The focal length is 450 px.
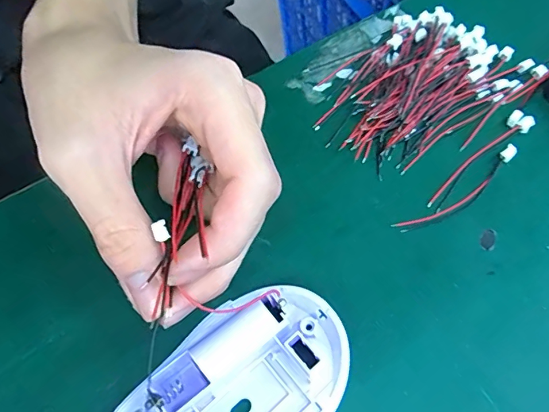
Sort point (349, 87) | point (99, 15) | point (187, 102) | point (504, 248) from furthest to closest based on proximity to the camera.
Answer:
point (349, 87) > point (99, 15) > point (504, 248) > point (187, 102)

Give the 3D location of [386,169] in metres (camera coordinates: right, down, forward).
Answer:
(0.055, -0.018, 0.215)

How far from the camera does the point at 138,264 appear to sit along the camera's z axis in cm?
16.2

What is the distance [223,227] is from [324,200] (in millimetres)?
75

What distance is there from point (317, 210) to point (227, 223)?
70 mm

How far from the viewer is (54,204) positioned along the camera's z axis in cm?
20.7

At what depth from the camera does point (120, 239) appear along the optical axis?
16.0cm

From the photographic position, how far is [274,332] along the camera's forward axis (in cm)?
17.2

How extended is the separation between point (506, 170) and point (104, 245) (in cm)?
17.6

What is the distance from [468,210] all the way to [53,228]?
0.18m

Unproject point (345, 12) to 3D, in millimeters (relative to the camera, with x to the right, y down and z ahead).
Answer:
(123, -332, 774)

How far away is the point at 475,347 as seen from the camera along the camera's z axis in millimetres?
170

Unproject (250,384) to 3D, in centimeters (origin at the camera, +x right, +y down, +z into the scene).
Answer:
(-0.9, 7.0, 17.7)

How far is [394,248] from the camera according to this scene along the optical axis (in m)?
0.20

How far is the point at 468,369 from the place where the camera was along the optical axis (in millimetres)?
167

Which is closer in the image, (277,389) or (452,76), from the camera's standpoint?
(277,389)

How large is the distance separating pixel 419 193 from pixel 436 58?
7.9 cm

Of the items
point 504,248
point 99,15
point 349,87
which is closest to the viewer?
point 504,248

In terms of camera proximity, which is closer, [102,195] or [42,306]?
[102,195]

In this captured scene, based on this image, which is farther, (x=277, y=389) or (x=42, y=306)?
(x=42, y=306)

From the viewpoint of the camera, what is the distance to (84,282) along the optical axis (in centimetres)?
19.9

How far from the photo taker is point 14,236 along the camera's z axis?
214 mm

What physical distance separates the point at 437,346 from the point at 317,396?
5.1cm
